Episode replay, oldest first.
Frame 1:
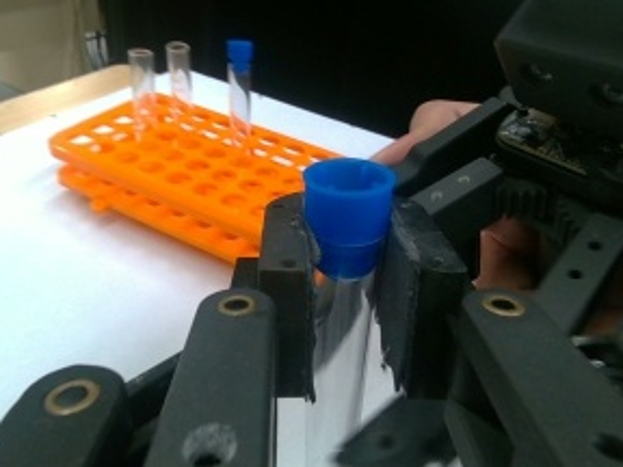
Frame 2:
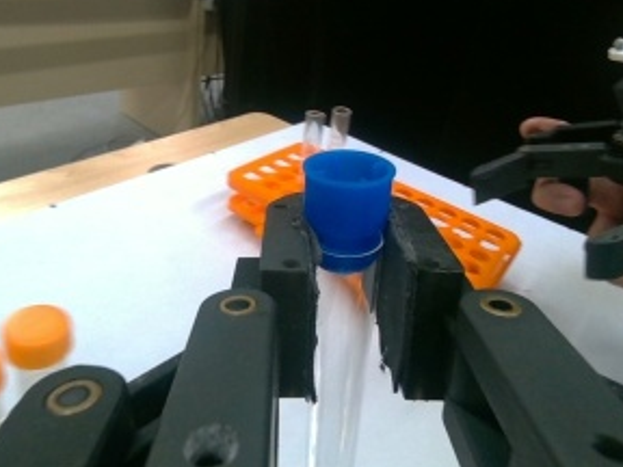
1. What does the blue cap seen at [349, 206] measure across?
18 millimeters
